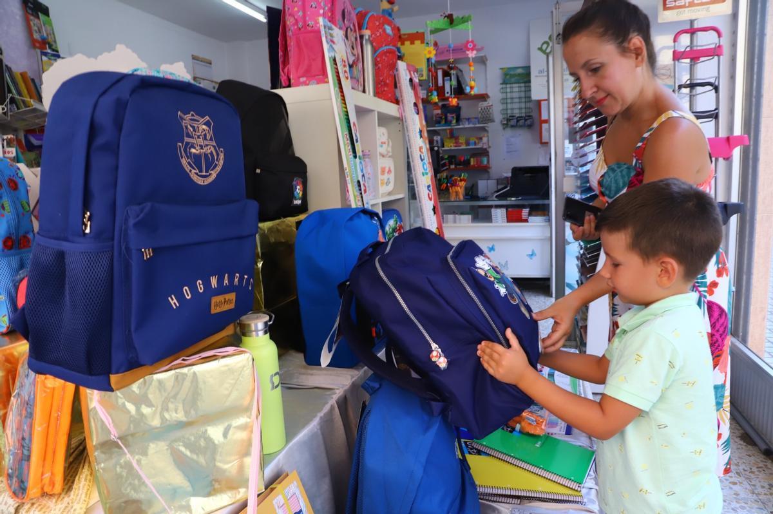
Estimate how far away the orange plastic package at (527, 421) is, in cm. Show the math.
Edges: (509, 421), (545, 433)
Real size ≈ 10.4 cm
Size in pixels = sqrt((545 - 509)^2 + (433 - 421)^2) = 38 px
Focal length ≈ 490 px
Distance from the camera = focal length * real size / size in pixels = 490 * 10.4 / 38 = 134.1 cm
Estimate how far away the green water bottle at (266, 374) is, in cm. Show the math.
Edges: (250, 312), (279, 451)
Real size ≈ 27.1 cm
Size in pixels = sqrt((279 - 250)^2 + (451 - 312)^2) = 142 px
Distance from the camera = focal length * real size / size in pixels = 490 * 27.1 / 142 = 93.5 cm
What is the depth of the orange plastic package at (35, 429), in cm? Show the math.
Edges: (27, 358), (11, 494)
Real size ≈ 23.7 cm
Size in pixels = sqrt((27 - 11)^2 + (494 - 358)^2) = 137 px
Distance from the camera = focal length * real size / size in pixels = 490 * 23.7 / 137 = 84.8 cm
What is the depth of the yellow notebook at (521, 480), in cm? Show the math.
Edges: (474, 481), (580, 492)
Real size ≈ 26.3 cm
Size in pixels = sqrt((580 - 474)^2 + (492 - 481)^2) = 107 px
Distance from the camera = focal length * real size / size in pixels = 490 * 26.3 / 107 = 120.4 cm
